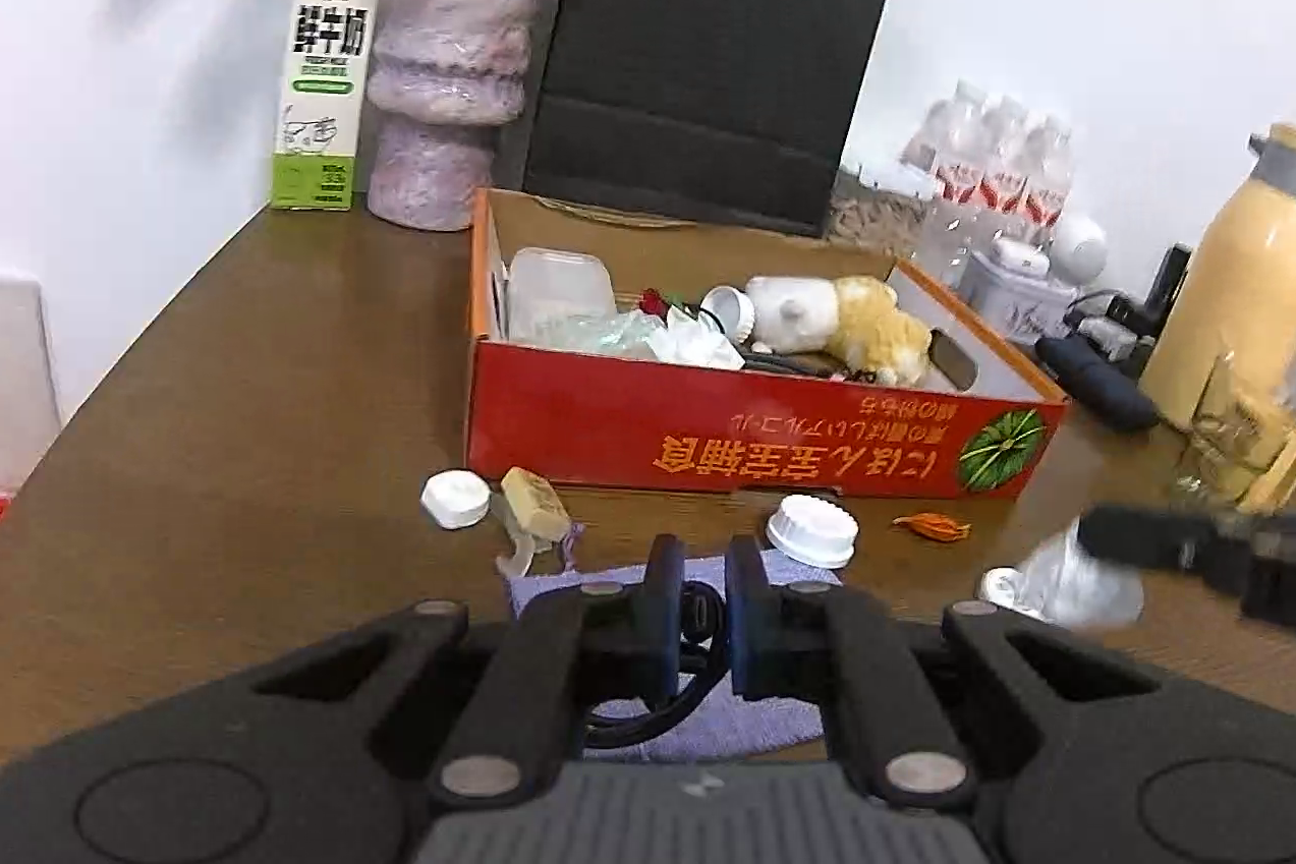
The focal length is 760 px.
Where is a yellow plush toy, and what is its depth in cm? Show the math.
Pixel: (879, 340)
Endpoints: (837, 326), (929, 337)
Span in the image = √((929 − 837)² + (337 − 326)²) = 93 px
Actual span ≈ 6.5 cm
Depth = focal length × actual span / span in the image = 760 × 6.5 / 93 = 53.1 cm
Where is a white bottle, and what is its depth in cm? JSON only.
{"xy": [1049, 147], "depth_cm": 74.6}
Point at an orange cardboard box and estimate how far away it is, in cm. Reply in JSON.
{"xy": [568, 417], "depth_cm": 32.1}
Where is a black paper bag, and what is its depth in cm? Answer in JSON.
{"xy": [715, 22], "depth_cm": 55.4}
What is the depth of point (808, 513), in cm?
33.6
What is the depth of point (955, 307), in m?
0.518
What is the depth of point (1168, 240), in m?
0.857
